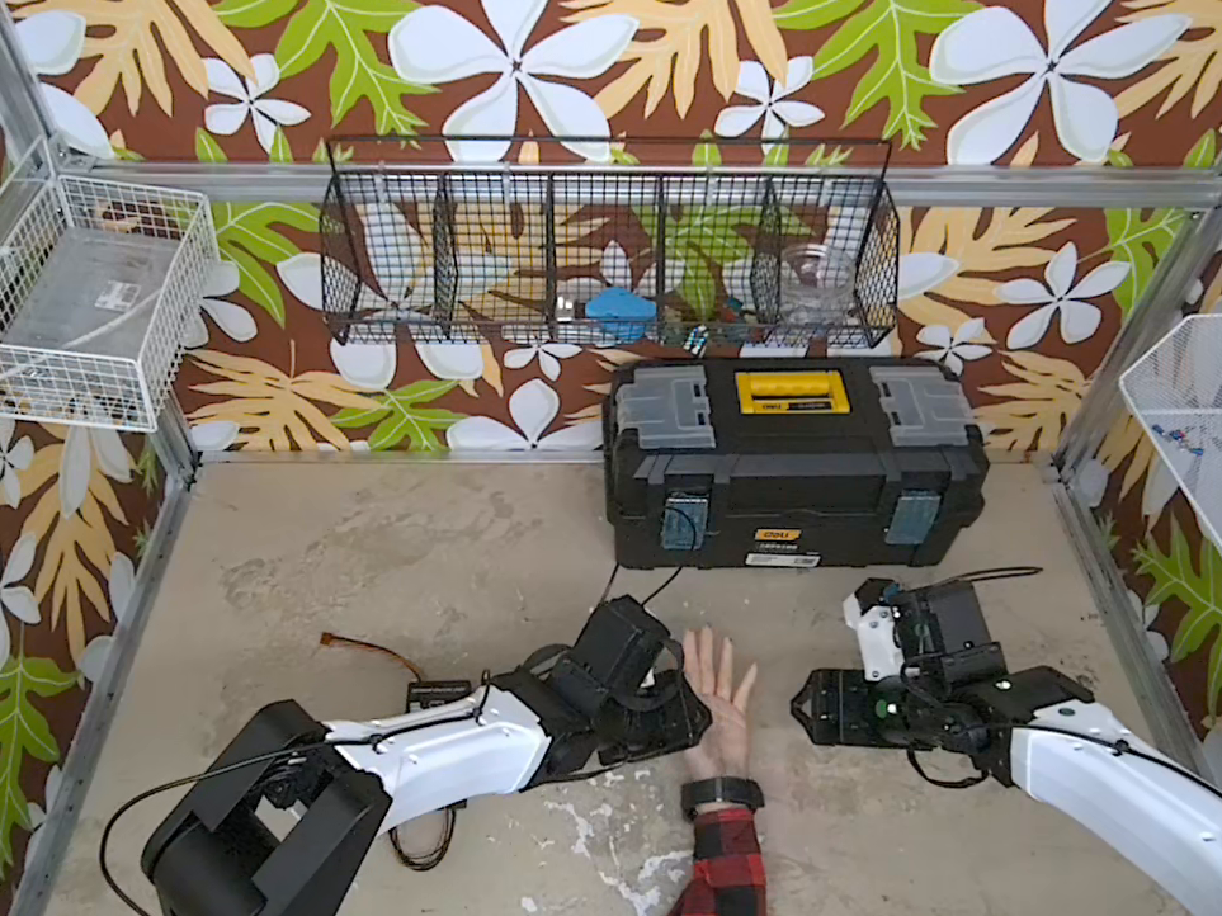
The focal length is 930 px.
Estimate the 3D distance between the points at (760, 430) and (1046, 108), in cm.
41.1
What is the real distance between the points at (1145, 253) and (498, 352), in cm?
74.6
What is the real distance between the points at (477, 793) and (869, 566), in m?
0.652
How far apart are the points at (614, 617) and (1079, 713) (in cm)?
32.3
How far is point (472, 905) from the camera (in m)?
0.872
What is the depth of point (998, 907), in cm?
86.7
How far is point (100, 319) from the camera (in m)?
0.852
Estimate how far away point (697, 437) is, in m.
1.008
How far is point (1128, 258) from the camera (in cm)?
104.4
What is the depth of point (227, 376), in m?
1.171
